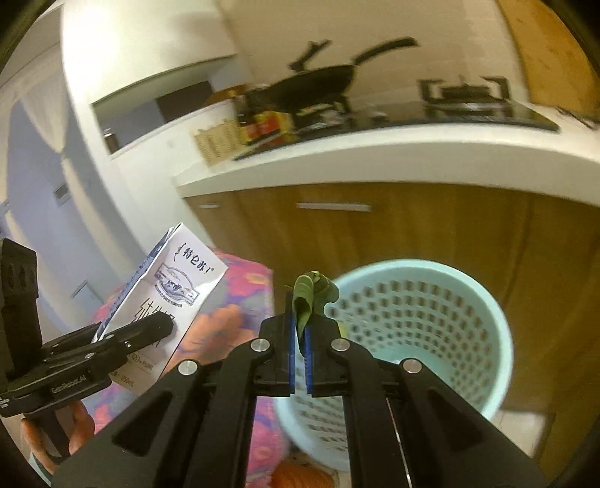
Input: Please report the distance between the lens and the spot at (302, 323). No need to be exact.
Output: 97 millimeters
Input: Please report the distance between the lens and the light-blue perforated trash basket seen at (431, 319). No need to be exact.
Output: 305 millimeters
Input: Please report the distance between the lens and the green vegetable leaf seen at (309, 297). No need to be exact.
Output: 110 millimeters
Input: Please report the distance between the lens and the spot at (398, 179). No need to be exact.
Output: 256 millimeters
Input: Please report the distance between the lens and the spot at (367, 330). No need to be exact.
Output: 360 millimeters
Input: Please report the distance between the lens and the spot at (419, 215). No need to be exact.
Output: 282 millimeters
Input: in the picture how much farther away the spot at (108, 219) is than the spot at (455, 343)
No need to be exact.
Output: 574 millimeters
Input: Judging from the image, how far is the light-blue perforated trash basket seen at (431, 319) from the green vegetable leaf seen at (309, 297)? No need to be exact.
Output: 296 millimeters
